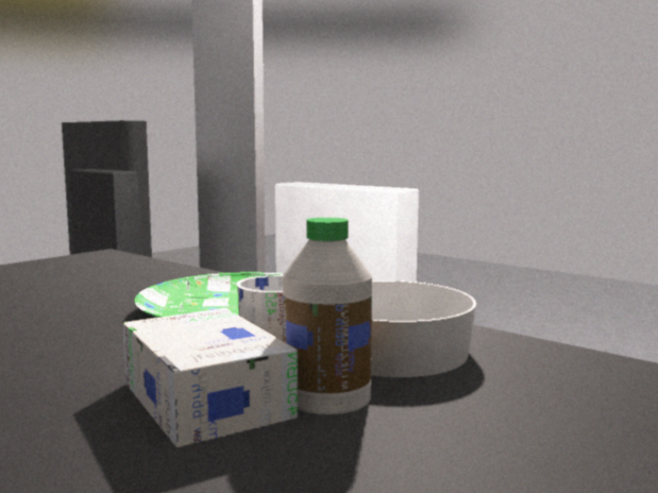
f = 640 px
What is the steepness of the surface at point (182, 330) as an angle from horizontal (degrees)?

0 deg

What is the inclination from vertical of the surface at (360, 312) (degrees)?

0 deg

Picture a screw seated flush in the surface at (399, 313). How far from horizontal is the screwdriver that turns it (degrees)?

7 deg

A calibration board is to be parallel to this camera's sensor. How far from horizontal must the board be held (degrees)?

80 deg

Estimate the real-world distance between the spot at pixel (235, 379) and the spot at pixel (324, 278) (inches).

3.5 inches

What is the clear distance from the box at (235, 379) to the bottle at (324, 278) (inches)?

0.2 inches

